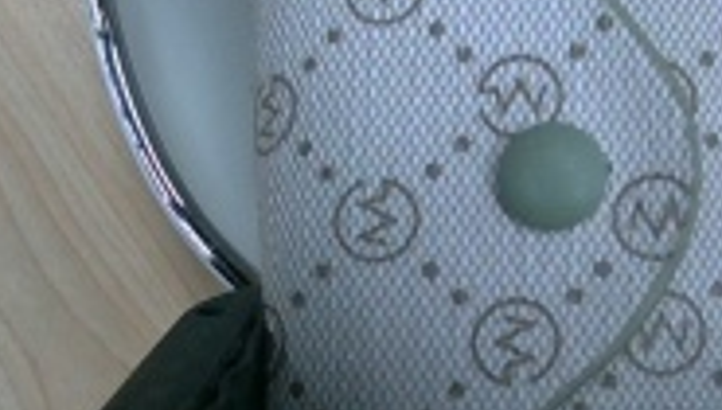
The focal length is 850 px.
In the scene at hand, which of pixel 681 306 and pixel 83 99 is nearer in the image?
pixel 681 306

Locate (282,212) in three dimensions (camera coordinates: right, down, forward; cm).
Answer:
(-0.7, 0.1, 8.1)

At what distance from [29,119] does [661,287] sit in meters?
0.15

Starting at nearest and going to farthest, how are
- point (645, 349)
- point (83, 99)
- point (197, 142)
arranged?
point (645, 349) → point (197, 142) → point (83, 99)

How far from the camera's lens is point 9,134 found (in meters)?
0.19

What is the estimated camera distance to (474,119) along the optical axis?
0.253 ft

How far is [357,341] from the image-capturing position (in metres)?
0.08

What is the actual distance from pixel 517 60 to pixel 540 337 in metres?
0.03

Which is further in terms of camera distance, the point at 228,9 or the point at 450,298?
the point at 228,9

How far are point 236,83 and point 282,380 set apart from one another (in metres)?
0.06

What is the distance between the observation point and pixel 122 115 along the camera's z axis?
0.13m

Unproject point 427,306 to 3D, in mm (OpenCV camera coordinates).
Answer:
(6, 9, 76)

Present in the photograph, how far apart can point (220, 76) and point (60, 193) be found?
77mm

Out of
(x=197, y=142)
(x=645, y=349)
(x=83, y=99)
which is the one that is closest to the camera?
(x=645, y=349)

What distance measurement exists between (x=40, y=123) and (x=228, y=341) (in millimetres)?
126

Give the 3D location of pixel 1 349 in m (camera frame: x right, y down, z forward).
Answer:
(-0.077, 0.032, 0.193)

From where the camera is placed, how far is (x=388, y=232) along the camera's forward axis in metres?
0.08

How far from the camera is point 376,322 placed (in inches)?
3.01

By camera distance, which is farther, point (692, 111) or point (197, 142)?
point (197, 142)

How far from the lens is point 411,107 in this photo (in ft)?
0.26

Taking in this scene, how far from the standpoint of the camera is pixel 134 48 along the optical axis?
0.13 m

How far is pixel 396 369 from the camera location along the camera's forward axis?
0.07 m
